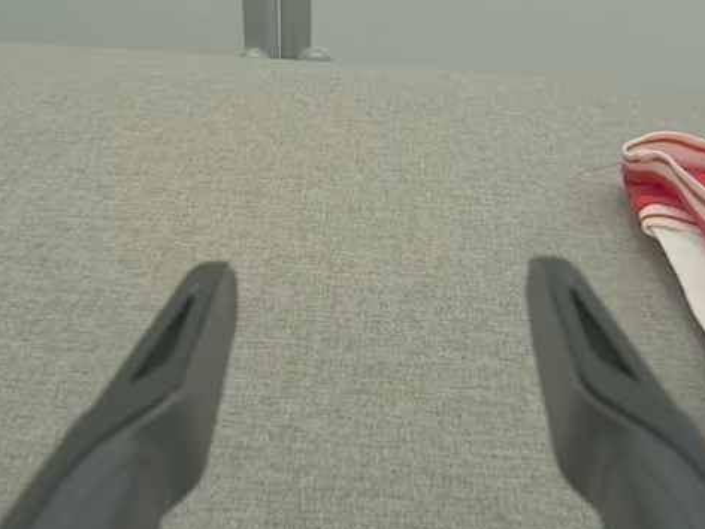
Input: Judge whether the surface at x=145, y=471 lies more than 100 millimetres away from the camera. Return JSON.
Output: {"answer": false}
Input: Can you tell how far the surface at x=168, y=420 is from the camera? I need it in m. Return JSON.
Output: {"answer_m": 0.08}
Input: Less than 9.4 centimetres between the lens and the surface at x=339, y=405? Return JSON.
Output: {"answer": false}
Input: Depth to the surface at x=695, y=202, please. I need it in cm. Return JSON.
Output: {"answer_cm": 28}
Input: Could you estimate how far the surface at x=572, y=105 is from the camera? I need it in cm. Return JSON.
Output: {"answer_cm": 40}
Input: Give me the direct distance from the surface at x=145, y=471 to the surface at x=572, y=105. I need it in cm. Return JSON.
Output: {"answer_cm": 37}
